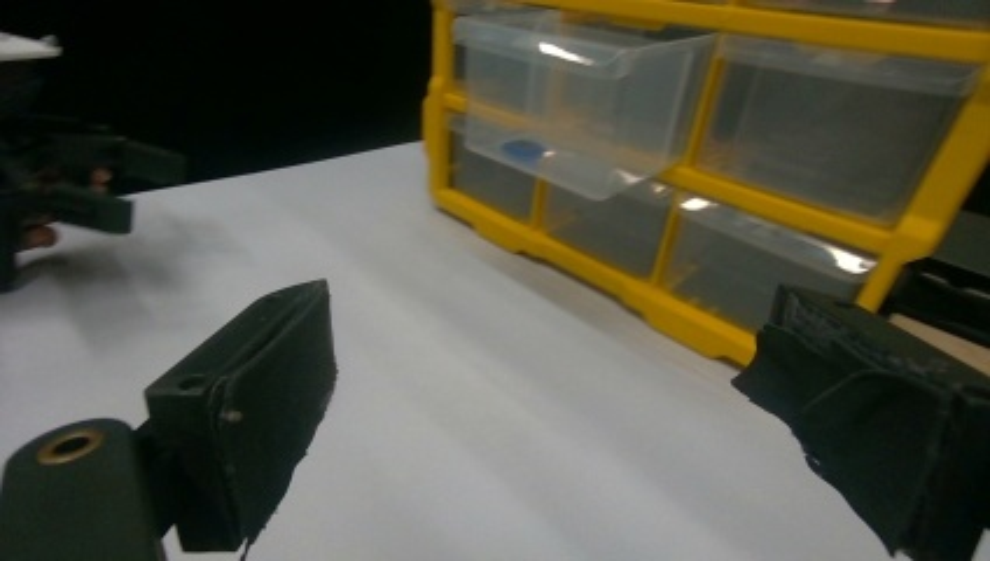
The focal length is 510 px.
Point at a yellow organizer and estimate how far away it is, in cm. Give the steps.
Position in the image: (682, 244)
Opposite edges: (430, 182), (972, 182)
Size in pixels = 972 - 430 = 542 px
Physical size ~ 40.4 cm
Distance = focal length * physical size / size in pixels = 510 * 40.4 / 542 = 38.0 cm
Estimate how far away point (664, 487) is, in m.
0.265
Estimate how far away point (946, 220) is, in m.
0.245
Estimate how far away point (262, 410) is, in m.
0.071
